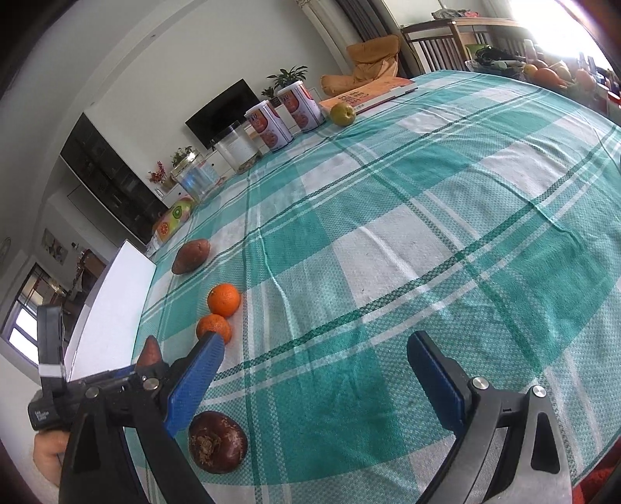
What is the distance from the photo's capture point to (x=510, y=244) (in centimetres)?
12.2

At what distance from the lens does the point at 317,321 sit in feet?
0.549

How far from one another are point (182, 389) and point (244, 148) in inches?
21.37

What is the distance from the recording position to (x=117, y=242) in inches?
133.60

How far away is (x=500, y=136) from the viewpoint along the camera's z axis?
0.181m

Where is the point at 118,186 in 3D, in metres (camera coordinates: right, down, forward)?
(-2.678, -1.104, 2.316)

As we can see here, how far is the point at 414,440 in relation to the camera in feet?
0.293

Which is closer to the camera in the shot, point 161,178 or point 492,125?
point 492,125

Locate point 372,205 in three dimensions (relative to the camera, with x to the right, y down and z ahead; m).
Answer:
(0.055, -0.058, 0.217)

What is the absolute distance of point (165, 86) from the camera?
1.835 meters

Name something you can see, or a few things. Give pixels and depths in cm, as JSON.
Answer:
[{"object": "dark brown round fruit", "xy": [216, 442], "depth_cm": 11.4}]

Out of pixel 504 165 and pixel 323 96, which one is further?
pixel 323 96

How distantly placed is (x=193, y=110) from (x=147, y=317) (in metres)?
2.895

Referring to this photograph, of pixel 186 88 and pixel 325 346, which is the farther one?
pixel 186 88

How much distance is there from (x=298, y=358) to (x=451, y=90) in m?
0.516

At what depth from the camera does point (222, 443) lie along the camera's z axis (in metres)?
0.114

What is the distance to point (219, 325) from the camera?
0.191 m

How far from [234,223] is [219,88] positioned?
2802 millimetres
